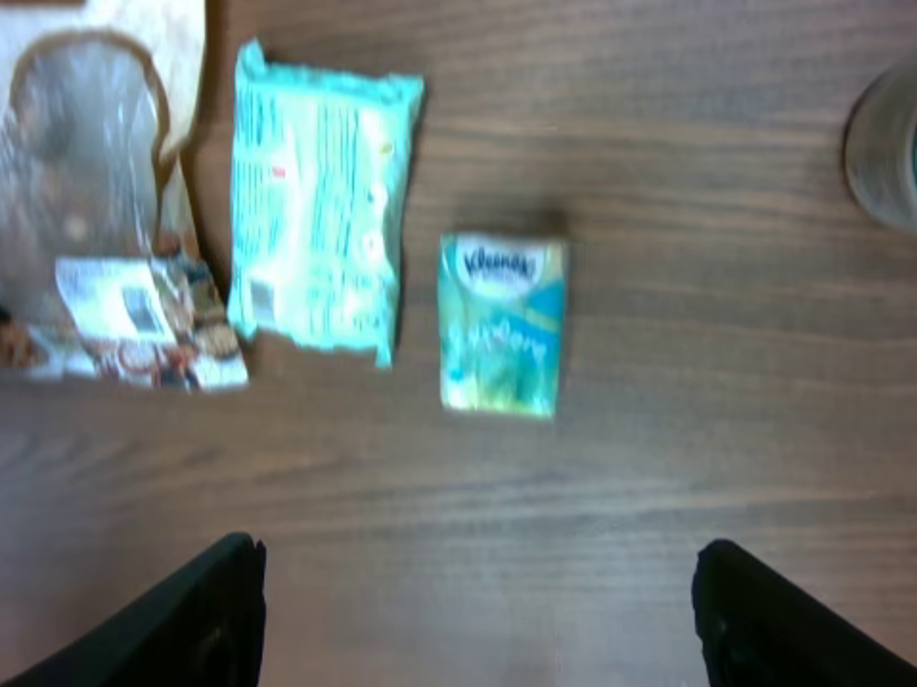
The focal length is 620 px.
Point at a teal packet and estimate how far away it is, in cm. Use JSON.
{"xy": [324, 123], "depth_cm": 24.4}
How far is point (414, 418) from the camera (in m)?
0.306
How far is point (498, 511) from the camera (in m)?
0.313
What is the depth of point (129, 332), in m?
0.282
